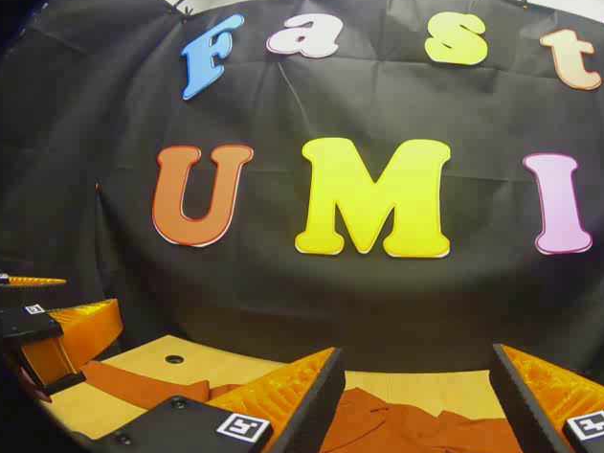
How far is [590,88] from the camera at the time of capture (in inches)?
21.92

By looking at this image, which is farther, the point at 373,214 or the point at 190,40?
the point at 190,40

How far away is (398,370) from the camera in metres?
0.69

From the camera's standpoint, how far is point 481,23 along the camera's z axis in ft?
2.24

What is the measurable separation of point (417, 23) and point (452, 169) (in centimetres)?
59.1

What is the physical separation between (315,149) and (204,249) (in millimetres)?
407

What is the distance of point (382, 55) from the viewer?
743 millimetres

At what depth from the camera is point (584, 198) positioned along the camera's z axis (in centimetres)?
54.1

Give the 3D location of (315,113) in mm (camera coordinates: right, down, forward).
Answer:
(18, -328, 757)

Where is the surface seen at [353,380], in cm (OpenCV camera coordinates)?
(9.3, 42.8, 66.9)

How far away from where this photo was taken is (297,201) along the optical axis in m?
0.74

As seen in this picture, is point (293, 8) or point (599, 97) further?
point (293, 8)

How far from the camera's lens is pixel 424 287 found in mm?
643

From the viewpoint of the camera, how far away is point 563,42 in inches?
23.17

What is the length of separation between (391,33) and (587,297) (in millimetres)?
1052

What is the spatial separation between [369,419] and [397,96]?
2.810 feet

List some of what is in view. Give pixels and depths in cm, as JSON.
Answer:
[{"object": "sleeve", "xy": [474, 438], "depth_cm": 35.9}]
